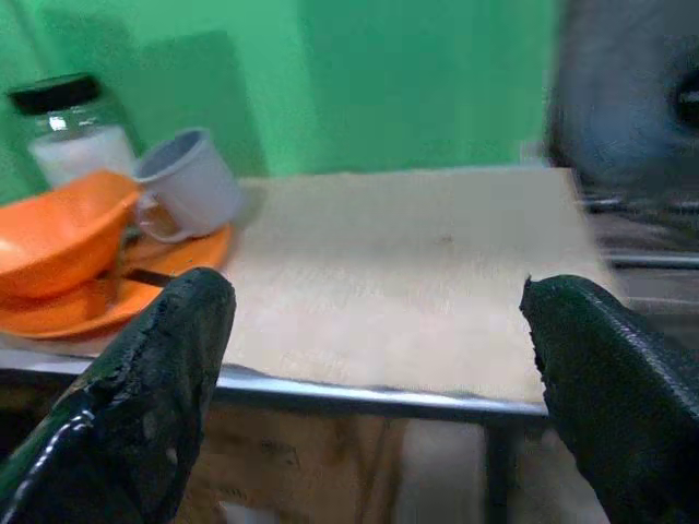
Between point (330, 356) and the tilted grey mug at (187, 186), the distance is 8.8 inches.
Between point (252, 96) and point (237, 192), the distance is 5.7 inches.
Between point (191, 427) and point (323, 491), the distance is 23.8 inches.
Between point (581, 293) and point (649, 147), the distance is 32.6 inches.
